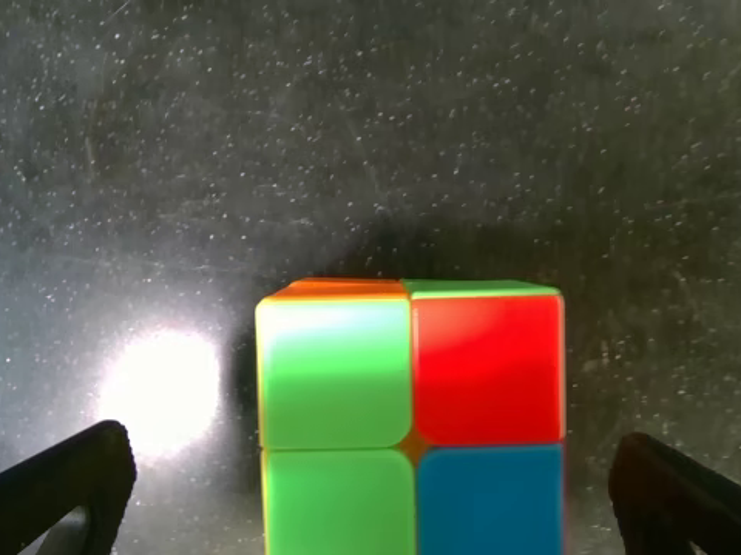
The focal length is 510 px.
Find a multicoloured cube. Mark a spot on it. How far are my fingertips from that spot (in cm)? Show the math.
Where the fingertips would meet: pixel (374, 437), depth ≈ 9.9 cm
Multicoloured cube: pixel (411, 364), depth ≈ 8.4 cm
Ahead = object depth − fingertip depth = 8.4 − 9.9 = -1.5 cm
Right of the fingertips ≈ 0.6 cm
Down from the fingertips ≈ -1.7 cm
Distance = √(ahead² + right² + down²) = √((-1.5)² + 0.6² + (-1.7)²) = 2.3 cm
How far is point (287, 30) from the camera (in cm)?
13.2
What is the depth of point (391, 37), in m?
0.132
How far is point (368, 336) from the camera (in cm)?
8.4
